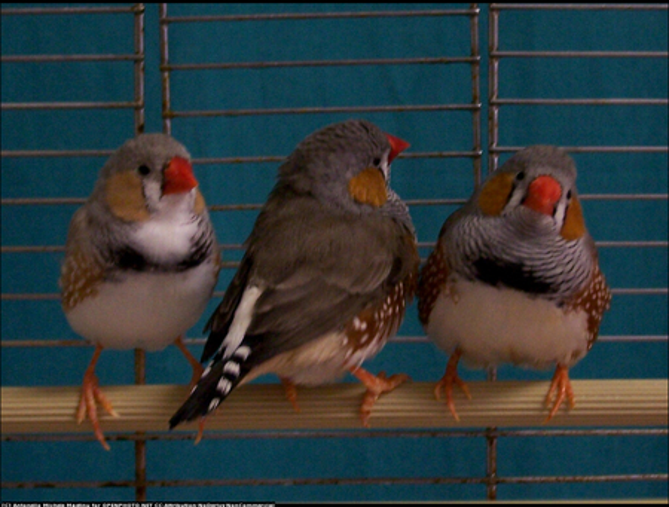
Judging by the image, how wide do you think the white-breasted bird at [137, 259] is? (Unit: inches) 1.8 inches
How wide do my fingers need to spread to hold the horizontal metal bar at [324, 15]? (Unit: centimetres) 0.2 centimetres
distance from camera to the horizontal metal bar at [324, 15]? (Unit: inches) 15.1 inches
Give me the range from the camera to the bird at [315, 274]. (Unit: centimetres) 31.9 centimetres
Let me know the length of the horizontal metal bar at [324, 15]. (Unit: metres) 0.109 metres
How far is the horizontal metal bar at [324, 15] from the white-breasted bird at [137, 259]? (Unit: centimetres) 11.5 centimetres
